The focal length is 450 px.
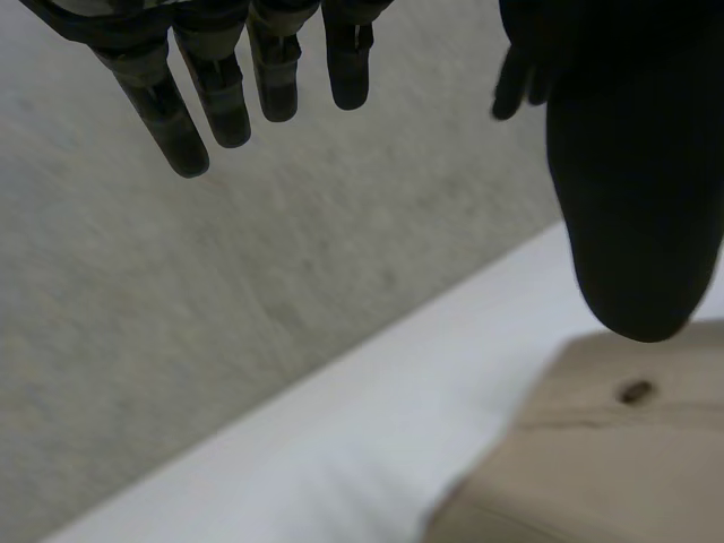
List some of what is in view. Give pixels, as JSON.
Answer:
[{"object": "shorts", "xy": [600, 453]}]

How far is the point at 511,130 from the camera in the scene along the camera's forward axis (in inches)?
32.47

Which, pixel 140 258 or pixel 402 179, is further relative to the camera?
pixel 402 179

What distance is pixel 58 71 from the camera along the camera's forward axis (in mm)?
556

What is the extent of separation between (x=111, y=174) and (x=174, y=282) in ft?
0.531

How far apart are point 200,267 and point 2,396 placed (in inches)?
10.98

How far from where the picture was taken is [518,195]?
0.831 metres

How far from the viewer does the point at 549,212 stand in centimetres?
85.9

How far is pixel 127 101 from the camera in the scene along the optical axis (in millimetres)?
585

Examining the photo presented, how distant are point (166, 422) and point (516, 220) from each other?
0.673 m

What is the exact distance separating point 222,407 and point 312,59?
53.9 cm

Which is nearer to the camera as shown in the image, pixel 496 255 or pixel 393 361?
pixel 393 361

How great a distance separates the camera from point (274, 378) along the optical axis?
661 mm

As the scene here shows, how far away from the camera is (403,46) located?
737mm

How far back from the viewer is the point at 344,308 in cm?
70.3

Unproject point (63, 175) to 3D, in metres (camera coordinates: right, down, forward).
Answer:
(-0.380, -0.126, 0.559)

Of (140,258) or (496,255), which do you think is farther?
(496,255)

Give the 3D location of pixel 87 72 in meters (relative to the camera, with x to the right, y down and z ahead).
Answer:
(-0.356, -0.262, 0.568)
